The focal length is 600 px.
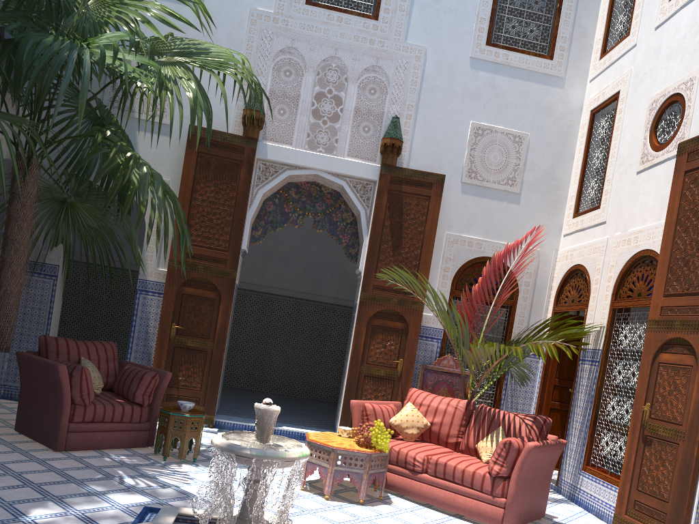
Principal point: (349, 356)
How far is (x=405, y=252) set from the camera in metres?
5.26

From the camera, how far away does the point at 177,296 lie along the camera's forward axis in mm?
5056

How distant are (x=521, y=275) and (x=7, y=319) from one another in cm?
415

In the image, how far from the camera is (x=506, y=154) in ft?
17.8

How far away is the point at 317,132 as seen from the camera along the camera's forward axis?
522 cm

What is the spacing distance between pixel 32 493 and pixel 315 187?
3.67m

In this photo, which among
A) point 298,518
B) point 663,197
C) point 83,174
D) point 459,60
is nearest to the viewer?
point 298,518

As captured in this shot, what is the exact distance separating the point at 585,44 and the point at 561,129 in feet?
2.64

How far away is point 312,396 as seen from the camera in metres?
8.11

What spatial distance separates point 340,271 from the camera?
8067mm

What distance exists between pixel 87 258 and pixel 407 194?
9.20ft

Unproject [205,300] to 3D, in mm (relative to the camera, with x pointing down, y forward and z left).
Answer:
(-477, 5106, 1227)

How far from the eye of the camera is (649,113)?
438 centimetres

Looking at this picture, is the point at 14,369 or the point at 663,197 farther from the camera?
the point at 14,369

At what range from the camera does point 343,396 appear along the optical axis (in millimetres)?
5347

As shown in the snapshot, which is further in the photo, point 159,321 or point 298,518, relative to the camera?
point 159,321

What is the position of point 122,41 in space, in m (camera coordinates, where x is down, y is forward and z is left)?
(-1.89, 3.58, 1.36)

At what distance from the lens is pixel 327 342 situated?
26.6 ft

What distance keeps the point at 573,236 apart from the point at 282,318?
13.1 ft

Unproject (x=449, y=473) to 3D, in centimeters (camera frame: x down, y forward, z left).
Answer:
(73, 370, -62)

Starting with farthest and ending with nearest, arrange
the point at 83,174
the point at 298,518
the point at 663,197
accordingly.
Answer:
the point at 83,174
the point at 663,197
the point at 298,518

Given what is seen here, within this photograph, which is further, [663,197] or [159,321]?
[159,321]

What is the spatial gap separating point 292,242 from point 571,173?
3.74 meters
